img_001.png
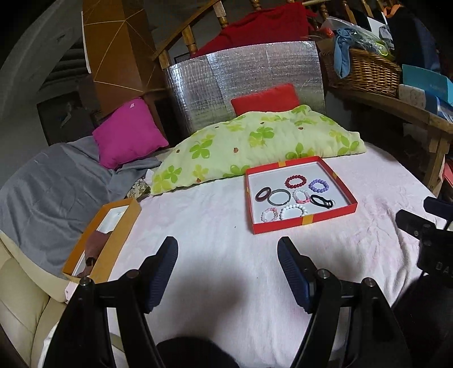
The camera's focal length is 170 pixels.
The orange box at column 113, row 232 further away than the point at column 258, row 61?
No.

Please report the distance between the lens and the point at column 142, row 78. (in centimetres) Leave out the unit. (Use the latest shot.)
78.7

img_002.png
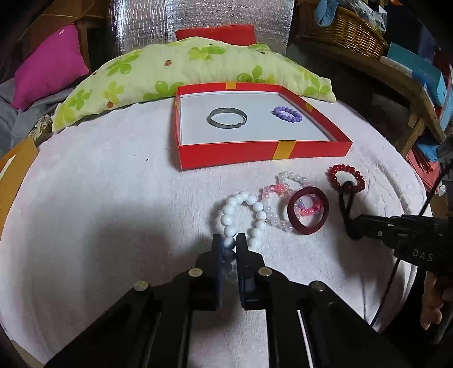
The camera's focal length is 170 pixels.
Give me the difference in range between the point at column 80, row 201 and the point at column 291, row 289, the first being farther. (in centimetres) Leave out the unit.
9.5

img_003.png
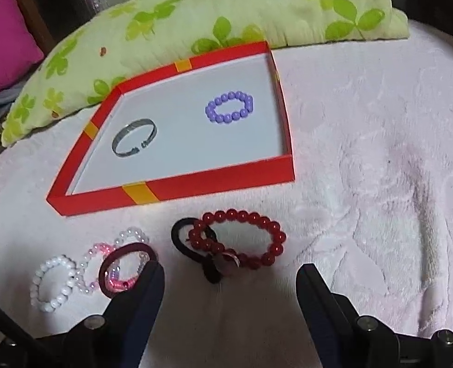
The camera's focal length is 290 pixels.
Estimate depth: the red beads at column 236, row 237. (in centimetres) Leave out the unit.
21.5

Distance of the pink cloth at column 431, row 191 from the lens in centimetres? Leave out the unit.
19.1

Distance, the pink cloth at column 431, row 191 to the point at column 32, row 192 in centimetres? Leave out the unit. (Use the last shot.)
49.8

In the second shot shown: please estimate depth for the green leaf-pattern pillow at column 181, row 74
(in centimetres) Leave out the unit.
32.9

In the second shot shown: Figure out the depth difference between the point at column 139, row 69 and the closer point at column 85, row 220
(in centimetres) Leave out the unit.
16.0

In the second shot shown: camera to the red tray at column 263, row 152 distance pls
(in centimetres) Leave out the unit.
19.9

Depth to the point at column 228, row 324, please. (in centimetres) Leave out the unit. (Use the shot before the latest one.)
10.4

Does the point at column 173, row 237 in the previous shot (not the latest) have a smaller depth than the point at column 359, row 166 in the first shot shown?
Yes.

